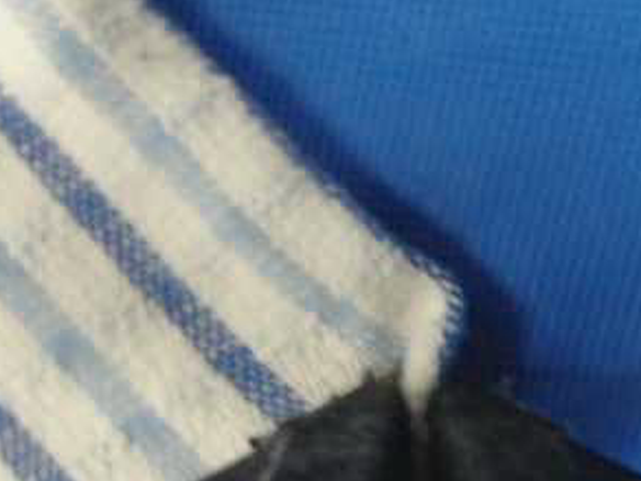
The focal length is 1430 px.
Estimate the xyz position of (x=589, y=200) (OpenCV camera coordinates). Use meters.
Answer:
(0.026, -0.004, 0.137)

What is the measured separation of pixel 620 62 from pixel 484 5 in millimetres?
14

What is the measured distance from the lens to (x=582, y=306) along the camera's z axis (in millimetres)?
139

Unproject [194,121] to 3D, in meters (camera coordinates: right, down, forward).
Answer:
(-0.014, -0.013, 0.158)

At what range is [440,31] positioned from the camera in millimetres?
136

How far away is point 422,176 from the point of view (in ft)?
0.46

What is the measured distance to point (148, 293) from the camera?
156mm

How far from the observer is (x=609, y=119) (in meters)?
0.14

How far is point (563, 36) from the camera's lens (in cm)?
13.5

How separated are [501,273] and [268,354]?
0.094 ft

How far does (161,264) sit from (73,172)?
0.54 inches

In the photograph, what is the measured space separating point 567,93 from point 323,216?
3.3 centimetres

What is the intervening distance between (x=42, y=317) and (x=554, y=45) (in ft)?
0.20

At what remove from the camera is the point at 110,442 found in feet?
0.51

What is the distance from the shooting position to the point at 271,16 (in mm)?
140

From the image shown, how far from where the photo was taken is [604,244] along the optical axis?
0.452ft

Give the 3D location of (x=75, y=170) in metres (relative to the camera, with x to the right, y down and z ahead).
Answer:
(-0.026, -0.007, 0.157)

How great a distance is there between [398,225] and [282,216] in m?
0.01
